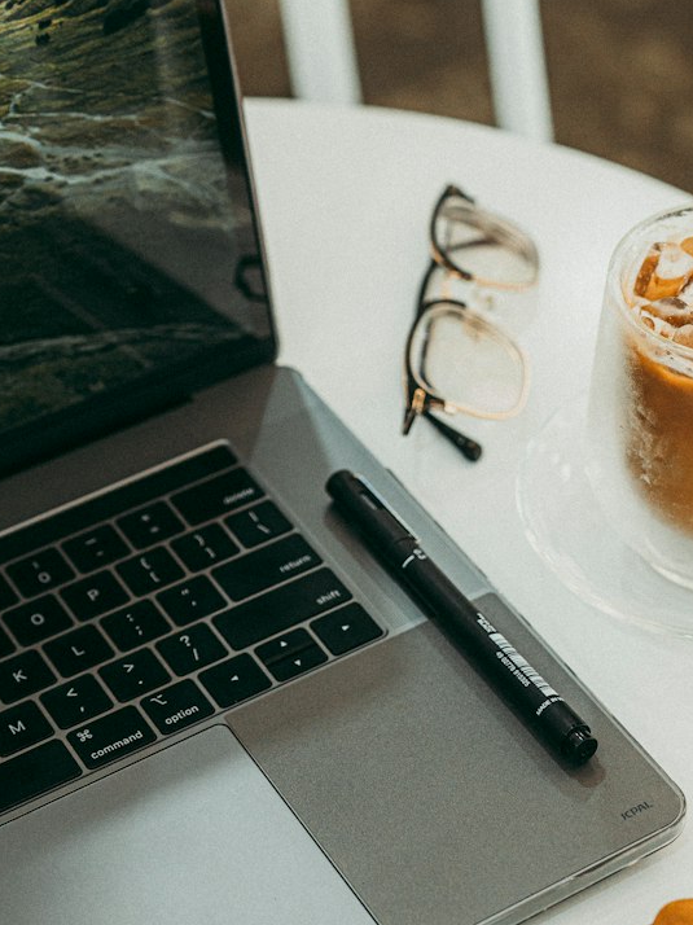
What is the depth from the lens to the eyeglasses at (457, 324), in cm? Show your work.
Opposite edges: (497, 214), (452, 446)
Real size parallel to the image plane ≈ 10.7 cm
Apparent size = √((497 − 452)² + (446 − 214)²) = 236 px
Focal length ≈ 1750 px
Distance = focal length × real size / apparent size = 1750 × 10.7 / 236 = 79.3 cm
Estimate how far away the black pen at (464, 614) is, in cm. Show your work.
Opposite edges: (330, 477), (590, 761)
Real size parallel to the image plane ≈ 13.9 cm
Apparent size = √((590 − 330)² + (761 − 477)²) = 385 px
Distance = focal length × real size / apparent size = 1750 × 13.9 / 385 = 63.2 cm
